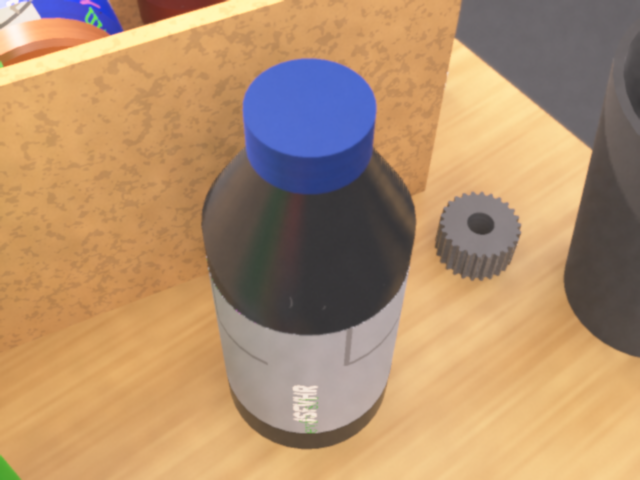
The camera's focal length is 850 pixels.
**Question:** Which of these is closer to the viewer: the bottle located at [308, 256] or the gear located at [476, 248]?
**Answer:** Should be the bottle.

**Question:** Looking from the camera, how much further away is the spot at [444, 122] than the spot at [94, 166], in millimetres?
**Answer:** 118 mm.

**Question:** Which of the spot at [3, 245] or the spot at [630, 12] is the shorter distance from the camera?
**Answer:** The spot at [3, 245].

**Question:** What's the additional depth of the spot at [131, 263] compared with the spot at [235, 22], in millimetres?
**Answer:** Looks like 65 mm.

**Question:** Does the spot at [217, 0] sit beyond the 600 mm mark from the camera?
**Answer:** no

